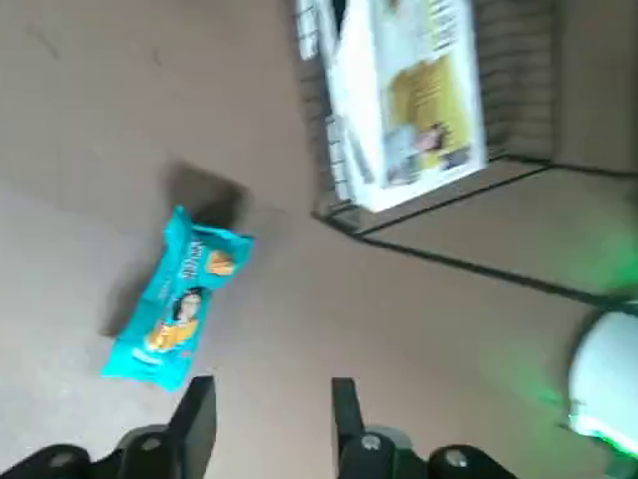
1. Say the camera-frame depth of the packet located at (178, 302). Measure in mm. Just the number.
286
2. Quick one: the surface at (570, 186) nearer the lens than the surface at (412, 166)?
No
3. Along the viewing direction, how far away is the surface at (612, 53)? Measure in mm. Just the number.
433
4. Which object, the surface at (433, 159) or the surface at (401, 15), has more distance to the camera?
surface at (433, 159)
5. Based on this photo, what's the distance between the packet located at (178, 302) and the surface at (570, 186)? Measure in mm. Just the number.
374
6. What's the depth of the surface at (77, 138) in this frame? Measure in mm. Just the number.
277
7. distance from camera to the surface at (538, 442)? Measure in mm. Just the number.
554
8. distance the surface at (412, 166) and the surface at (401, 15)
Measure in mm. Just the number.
90
